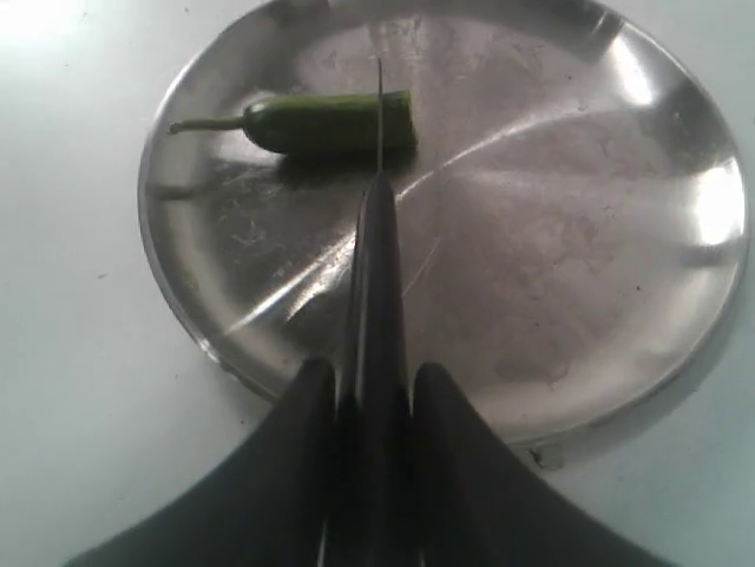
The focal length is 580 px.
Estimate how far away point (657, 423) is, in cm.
21.3
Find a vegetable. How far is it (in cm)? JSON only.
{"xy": [295, 124], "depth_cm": 25.9}
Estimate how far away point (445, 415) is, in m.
0.091
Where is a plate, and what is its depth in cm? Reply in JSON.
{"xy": [570, 191], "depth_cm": 26.6}
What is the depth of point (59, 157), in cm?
29.6
